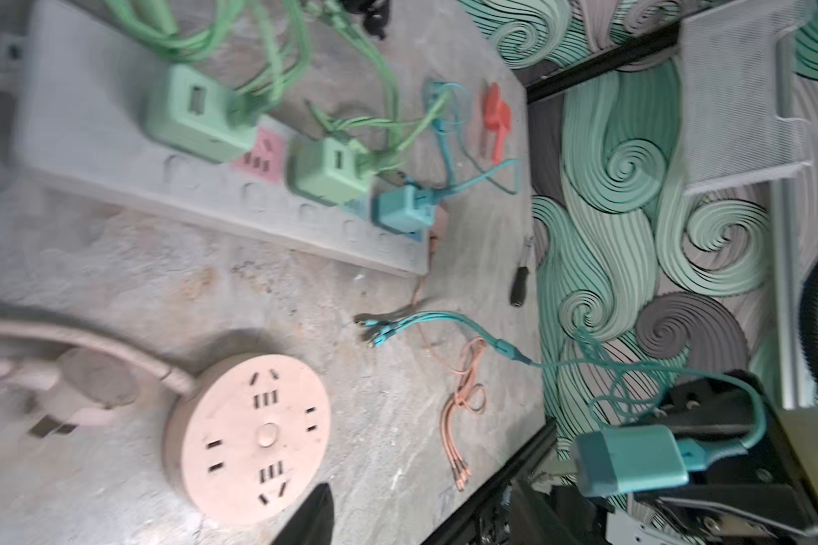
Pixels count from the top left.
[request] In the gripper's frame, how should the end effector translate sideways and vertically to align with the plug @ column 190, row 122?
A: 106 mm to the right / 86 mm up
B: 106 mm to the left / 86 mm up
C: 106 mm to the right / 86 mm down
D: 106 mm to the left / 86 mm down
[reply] B: 106 mm to the left / 86 mm up
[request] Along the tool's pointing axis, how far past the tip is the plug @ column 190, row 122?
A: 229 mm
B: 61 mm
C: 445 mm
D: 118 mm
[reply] D: 118 mm
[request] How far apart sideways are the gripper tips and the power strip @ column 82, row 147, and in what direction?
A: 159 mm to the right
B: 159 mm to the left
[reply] B: 159 mm to the left
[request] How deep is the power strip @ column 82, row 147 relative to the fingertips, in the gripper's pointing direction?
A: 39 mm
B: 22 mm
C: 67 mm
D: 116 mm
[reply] D: 116 mm
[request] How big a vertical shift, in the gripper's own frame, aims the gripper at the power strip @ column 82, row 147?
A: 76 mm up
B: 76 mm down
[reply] A: 76 mm up
